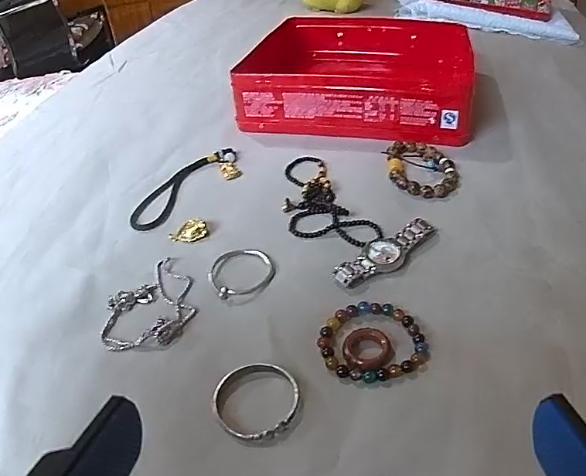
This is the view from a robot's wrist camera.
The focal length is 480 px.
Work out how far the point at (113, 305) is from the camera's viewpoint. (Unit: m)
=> Roughly 0.325 metres from the viewpoint.
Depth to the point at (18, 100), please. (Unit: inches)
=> About 65.1 inches.
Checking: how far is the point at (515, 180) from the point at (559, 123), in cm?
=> Around 15.4 centimetres, point to point.
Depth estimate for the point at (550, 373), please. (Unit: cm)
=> 24.7 centimetres or so.
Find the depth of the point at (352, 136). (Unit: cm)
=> Its depth is about 46.9 centimetres.
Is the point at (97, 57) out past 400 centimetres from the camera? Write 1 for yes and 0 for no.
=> 0
